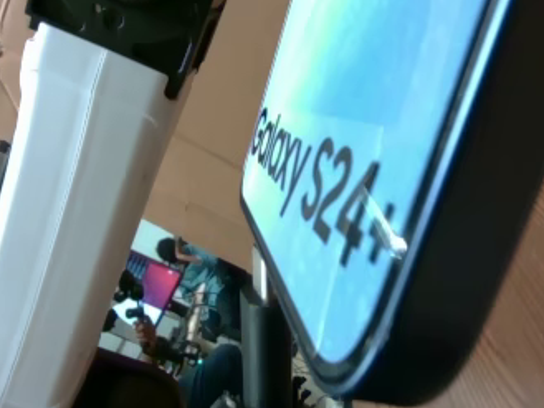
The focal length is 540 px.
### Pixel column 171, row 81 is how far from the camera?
Approximately 20.9 cm

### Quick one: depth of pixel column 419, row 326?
Approximately 3.6 cm

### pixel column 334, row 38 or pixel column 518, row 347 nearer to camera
Pixel column 334, row 38

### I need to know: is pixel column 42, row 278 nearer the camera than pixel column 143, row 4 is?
No

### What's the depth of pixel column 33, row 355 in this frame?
Approximately 23.7 cm

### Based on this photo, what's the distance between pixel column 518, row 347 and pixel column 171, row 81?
Approximately 46.7 cm

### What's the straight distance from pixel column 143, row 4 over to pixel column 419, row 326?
Approximately 18.4 cm

